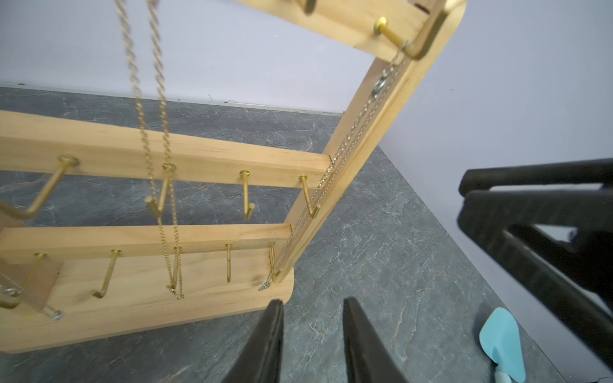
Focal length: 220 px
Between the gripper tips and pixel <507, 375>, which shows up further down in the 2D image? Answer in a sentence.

Pixel <507, 375> is further down in the 2D image.

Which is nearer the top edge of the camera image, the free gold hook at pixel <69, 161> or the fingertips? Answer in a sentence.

The free gold hook at pixel <69, 161> is nearer the top of the camera image than the fingertips.

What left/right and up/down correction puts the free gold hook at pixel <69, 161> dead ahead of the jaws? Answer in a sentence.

Aligning the claw with the free gold hook at pixel <69, 161> in the gripper frame takes 11.2 cm left and 5.3 cm up.

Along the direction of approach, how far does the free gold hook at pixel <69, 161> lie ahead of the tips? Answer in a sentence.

The axial distance from the jaws to the free gold hook at pixel <69, 161> is 3.3 cm.

